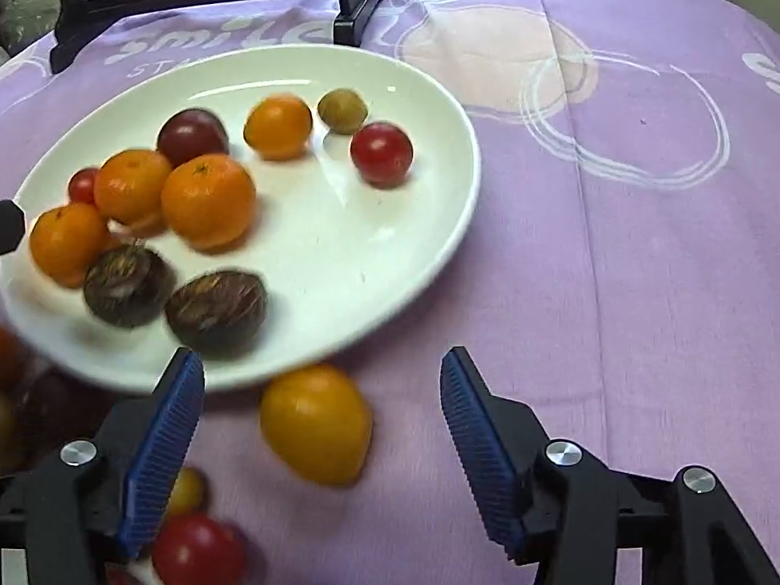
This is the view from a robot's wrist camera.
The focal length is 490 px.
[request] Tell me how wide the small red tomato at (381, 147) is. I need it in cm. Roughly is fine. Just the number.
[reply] 3
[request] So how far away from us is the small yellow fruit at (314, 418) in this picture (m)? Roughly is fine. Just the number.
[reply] 0.14
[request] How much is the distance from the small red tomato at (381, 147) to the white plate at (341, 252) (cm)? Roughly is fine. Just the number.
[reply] 6
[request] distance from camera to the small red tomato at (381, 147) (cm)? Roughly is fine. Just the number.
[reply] 24
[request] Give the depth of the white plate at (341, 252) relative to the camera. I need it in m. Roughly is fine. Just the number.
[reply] 0.22
